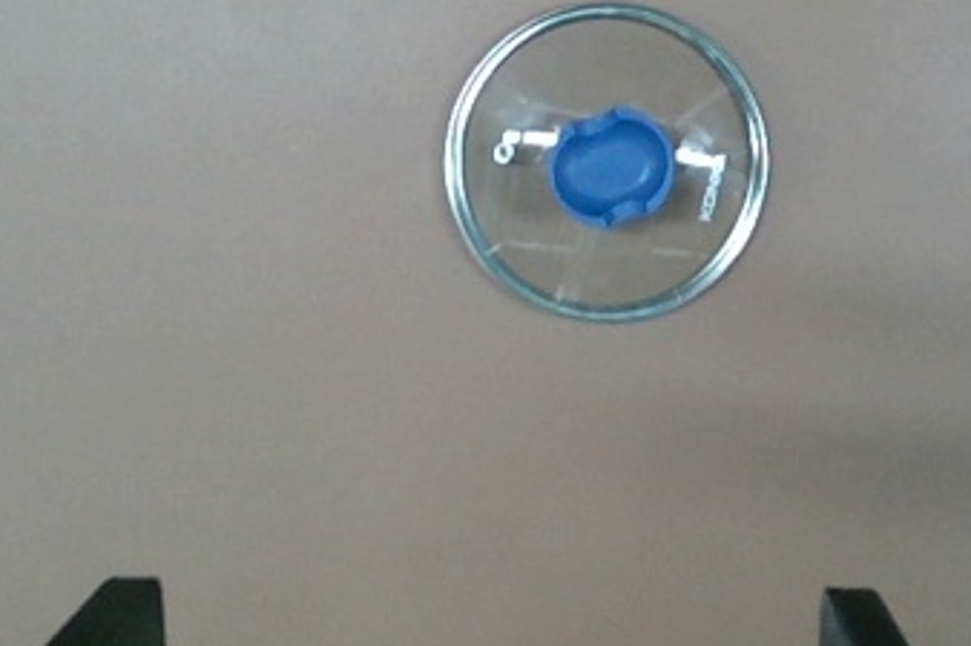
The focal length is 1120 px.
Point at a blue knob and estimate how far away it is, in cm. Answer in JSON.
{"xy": [616, 159], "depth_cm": 55.7}
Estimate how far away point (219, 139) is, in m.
0.60
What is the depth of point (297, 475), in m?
0.62
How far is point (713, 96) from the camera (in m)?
0.60
